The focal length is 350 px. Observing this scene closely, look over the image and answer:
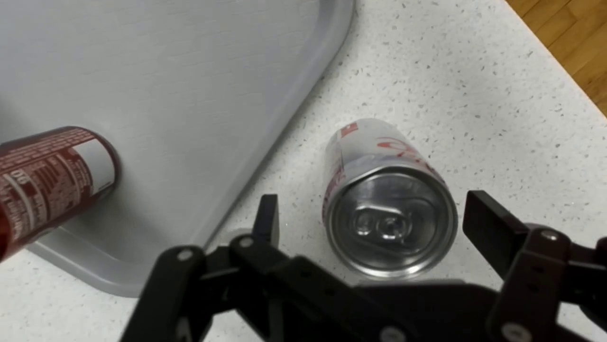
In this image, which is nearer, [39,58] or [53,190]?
[53,190]

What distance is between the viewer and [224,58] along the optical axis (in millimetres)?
227

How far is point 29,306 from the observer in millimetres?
303

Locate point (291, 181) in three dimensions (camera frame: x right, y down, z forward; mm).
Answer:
(-11, 10, 253)

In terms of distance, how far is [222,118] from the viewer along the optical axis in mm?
239

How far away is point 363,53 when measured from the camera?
222mm

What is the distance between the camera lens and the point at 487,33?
0.702 ft

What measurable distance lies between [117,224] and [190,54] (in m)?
0.145

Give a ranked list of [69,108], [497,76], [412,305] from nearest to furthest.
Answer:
[412,305], [497,76], [69,108]

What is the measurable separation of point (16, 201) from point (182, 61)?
0.396 ft

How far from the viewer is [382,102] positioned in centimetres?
23.1

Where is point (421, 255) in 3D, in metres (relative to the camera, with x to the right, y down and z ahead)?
(0.047, 0.036, 0.142)

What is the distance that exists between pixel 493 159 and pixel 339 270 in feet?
0.455

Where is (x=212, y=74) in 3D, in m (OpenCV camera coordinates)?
(-0.063, -0.061, 0.231)

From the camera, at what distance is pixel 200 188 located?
256 millimetres

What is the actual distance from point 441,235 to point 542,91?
149 millimetres

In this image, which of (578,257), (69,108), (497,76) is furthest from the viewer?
(69,108)

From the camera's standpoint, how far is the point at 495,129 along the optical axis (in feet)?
0.760

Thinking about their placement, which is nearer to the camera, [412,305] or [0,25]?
[412,305]

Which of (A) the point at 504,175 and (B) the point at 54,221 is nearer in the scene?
(B) the point at 54,221

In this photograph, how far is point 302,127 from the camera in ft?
0.787

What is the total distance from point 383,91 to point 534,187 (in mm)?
127

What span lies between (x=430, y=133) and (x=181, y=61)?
17.3cm
